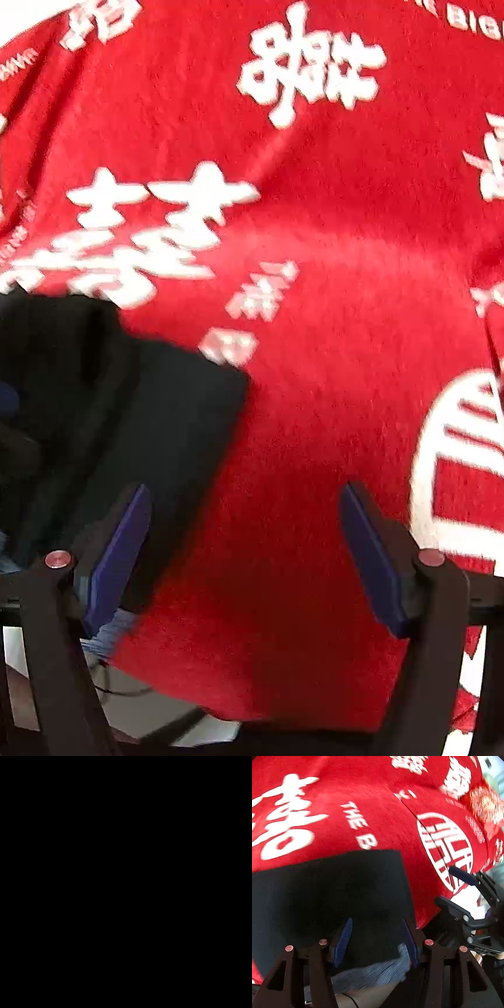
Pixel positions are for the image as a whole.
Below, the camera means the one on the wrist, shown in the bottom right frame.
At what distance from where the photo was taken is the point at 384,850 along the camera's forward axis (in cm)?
20.1

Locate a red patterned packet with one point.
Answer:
(486,804)

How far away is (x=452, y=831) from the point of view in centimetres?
35.0

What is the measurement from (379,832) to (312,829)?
0.145m

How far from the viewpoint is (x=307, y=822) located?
20.7cm

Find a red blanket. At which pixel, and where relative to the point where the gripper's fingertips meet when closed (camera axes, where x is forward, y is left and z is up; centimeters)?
(341, 820), offset (10.2, 7.8, 17.8)

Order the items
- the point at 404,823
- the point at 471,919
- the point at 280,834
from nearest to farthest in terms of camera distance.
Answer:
the point at 471,919 → the point at 280,834 → the point at 404,823

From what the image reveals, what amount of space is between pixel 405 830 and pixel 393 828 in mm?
33

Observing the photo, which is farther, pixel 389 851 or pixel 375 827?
pixel 375 827

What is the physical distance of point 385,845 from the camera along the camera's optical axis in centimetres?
23.9

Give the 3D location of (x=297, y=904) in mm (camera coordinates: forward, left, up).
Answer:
(137, 113, -30)

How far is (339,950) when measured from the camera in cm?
7.4

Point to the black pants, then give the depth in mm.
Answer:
(323, 891), 154 mm

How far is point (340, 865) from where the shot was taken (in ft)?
0.561

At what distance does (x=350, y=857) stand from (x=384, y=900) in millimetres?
84

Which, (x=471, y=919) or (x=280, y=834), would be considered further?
(x=280, y=834)

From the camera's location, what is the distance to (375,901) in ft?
0.567

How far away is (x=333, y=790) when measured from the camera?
26.6 centimetres

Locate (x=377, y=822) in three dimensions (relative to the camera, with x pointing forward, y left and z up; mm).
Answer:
(255, 2, 138)

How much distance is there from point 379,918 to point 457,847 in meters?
0.369
